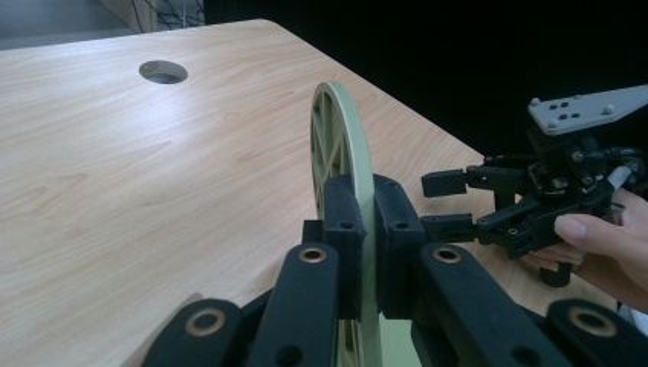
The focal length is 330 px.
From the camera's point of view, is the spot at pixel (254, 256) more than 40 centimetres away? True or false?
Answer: False
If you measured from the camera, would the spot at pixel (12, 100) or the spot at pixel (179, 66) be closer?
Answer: spot at pixel (12, 100)
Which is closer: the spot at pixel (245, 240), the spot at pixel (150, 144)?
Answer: spot at pixel (245, 240)
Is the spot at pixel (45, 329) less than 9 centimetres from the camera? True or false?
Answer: False
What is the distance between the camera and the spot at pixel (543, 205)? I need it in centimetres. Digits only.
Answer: 24.6
